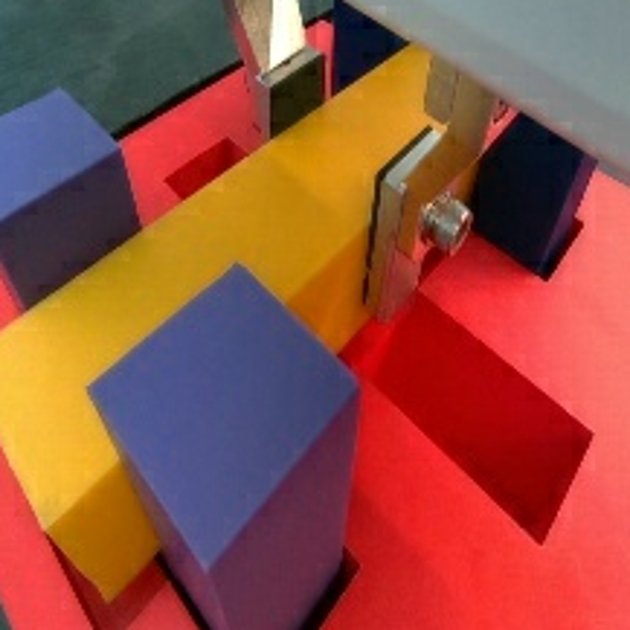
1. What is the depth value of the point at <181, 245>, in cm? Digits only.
10.9
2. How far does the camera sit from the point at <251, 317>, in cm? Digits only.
7.3
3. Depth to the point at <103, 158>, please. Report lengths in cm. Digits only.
9.9
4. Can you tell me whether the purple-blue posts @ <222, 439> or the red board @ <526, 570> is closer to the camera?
purple-blue posts
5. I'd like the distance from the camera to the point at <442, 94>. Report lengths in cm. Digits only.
9.6
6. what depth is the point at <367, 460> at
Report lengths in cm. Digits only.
12.4
